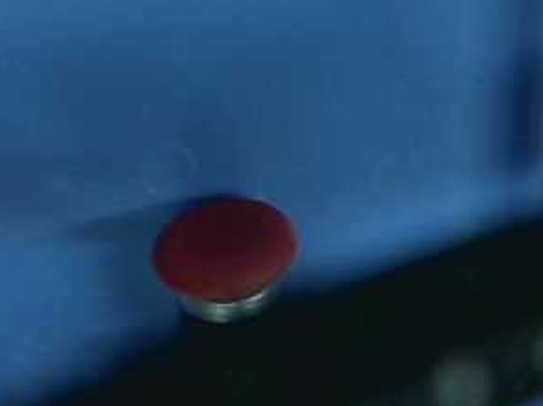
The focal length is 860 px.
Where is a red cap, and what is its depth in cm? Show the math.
Location: (223, 251)
Edges: (154, 250), (295, 250)
Span in pixels = 295 − 154 = 141 px
Physical span ≈ 3.6 cm
Distance = focal length × physical span ÷ span in pixels = 860 × 3.6 ÷ 141 = 22.0 cm
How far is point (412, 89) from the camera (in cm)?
23.5
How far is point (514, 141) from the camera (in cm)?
24.8
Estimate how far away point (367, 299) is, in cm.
13.3
